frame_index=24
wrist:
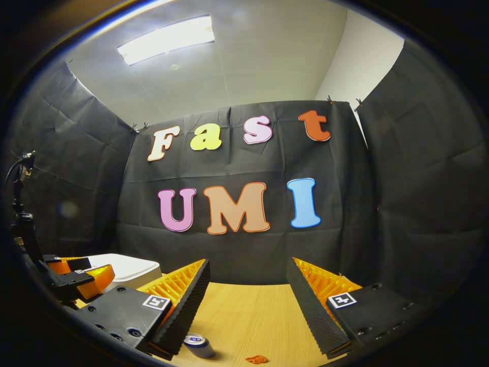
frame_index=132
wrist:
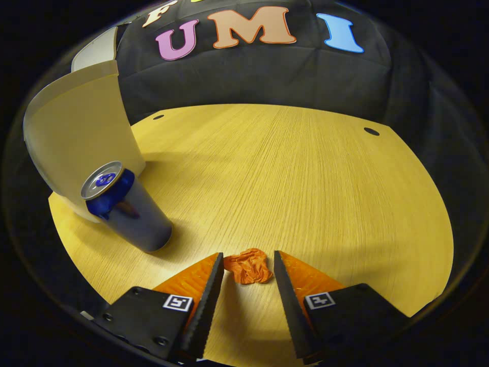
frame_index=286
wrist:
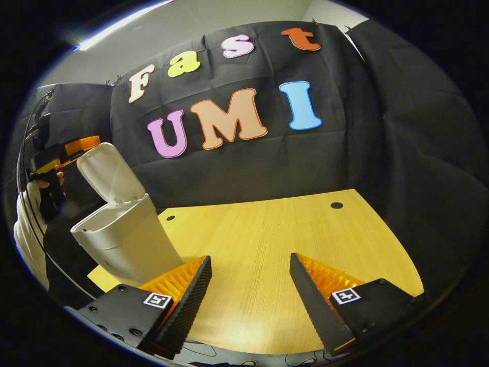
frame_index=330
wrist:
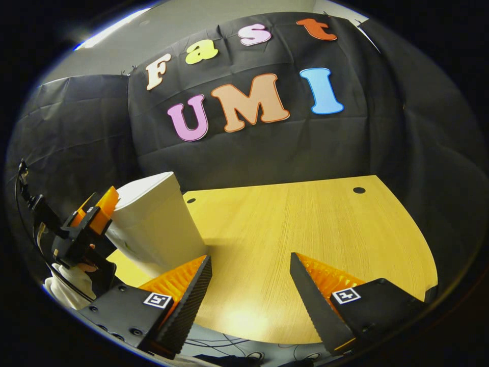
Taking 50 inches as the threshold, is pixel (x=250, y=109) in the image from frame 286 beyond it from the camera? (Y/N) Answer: N.
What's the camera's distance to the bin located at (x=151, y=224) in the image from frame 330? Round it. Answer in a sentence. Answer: Measured from the camera, the bin located at (x=151, y=224) in the image from frame 330 is 11 inches away.
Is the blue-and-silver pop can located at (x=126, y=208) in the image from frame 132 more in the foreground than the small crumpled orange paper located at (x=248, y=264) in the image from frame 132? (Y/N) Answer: Y.
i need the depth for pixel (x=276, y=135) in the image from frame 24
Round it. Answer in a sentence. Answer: Pixel (x=276, y=135) in the image from frame 24 has a depth from the camera of 41 inches.
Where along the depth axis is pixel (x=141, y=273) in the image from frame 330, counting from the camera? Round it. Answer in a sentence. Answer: Pixel (x=141, y=273) in the image from frame 330 lies at roughly 15 inches from the camera.
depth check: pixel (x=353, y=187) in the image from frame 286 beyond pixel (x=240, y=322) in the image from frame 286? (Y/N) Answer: Y.
